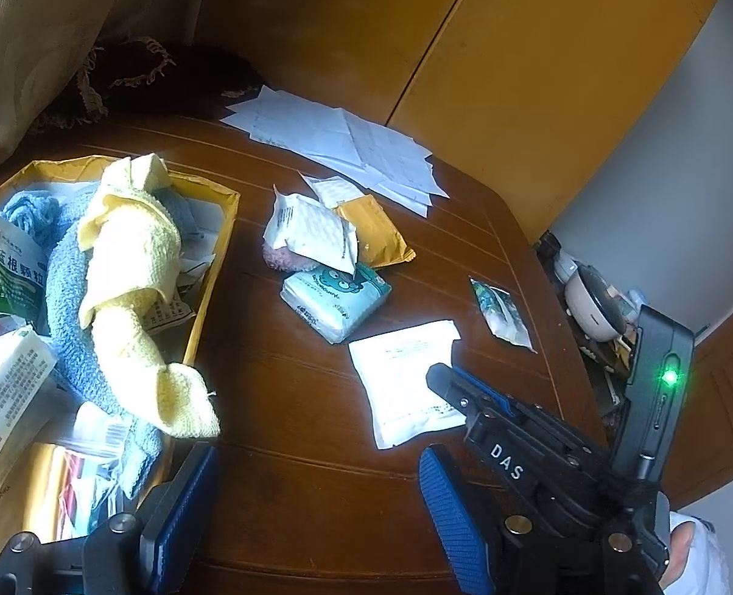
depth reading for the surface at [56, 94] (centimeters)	24.1
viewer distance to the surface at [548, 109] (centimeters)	60.4
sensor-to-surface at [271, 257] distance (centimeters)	25.7
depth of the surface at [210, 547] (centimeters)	13.6
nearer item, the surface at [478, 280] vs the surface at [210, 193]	surface at [210, 193]
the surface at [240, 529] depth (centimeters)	14.9
